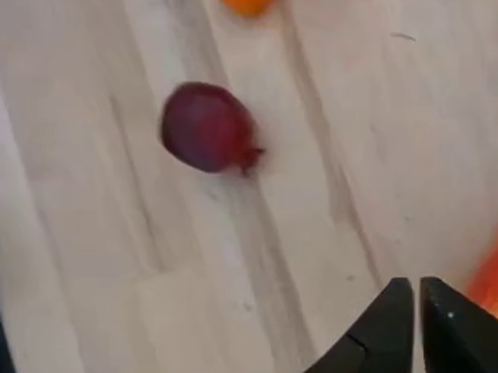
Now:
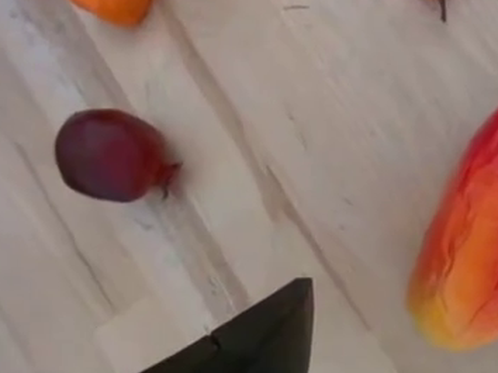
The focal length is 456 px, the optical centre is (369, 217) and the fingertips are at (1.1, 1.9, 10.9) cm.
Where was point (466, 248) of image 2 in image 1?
out of view
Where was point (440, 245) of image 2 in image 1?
out of view
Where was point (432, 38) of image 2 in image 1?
out of view
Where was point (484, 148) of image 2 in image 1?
out of view
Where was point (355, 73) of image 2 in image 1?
[441, 108]
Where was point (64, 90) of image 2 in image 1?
[170, 59]
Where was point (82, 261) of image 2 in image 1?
[142, 213]
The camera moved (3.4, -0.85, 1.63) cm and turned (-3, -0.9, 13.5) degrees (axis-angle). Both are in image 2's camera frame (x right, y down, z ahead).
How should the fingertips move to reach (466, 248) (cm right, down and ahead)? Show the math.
Same point in image 1: out of view, so can't triangulate
Estimated depth ≈ 17.5 cm
Right of the camera = (x − centre x) × depth / focal length = (466 − 369) × 17.5 / 456 = 3.7 cm
Down from the camera = (y − centre y) × depth / focal length = (248 − 217) × 17.5 / 456 = 1.2 cm
Offset = (right, down, depth) − fingertips = (3.7, 1.2, 17.5) − (1.1, 1.9, 10.9) = (2.6, -0.7, 6.6) cm
Would the fingertips close on that exact spot? no
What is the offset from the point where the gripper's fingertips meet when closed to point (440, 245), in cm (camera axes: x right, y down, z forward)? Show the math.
Same point in image 1: out of view, so can't triangulate
Estimated depth ≈ 18.1 cm
Right of the camera = (x − centre x) × depth / focal length = (440 − 369) × 18.1 / 456 = 2.8 cm
Down from the camera = (y − centre y) × depth / focal length = (245 − 217) × 18.1 / 456 = 1.1 cm
Offset = (right, down, depth) − fingertips = (2.8, 1.1, 18.1) − (1.1, 1.9, 10.9) = (1.7, -0.8, 7.2) cm
Would the fingertips close on that exact spot? no
